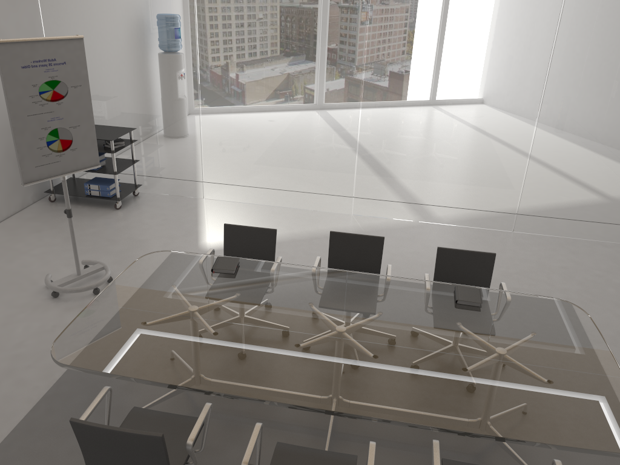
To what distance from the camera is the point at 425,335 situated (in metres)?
3.09

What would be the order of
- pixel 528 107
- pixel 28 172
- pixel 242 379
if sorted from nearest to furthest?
pixel 242 379 < pixel 28 172 < pixel 528 107

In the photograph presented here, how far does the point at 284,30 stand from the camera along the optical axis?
5.76m

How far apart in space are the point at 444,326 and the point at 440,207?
10.8ft

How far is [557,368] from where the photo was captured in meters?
2.87

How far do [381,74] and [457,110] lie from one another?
909mm

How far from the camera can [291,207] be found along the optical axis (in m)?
6.61

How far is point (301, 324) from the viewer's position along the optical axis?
3138 millimetres

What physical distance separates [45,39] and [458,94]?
3953mm

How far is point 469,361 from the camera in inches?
114

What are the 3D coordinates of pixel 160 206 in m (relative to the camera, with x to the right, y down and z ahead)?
(-1.81, -0.32, 6.51)

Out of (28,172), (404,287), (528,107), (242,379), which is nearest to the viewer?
(242,379)

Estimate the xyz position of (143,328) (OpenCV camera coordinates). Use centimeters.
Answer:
(-94, 54, 304)

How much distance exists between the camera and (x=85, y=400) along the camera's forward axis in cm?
351

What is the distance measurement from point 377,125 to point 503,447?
3794 mm

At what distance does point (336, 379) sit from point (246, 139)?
417 centimetres

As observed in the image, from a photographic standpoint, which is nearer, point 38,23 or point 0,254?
point 0,254

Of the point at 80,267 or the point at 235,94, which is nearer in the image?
the point at 80,267

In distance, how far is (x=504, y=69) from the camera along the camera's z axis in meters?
5.54

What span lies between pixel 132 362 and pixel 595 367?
246cm

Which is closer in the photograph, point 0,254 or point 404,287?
point 404,287

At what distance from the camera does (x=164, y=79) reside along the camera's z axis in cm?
623

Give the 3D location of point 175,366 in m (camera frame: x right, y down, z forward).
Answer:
(-0.69, 0.69, 2.76)
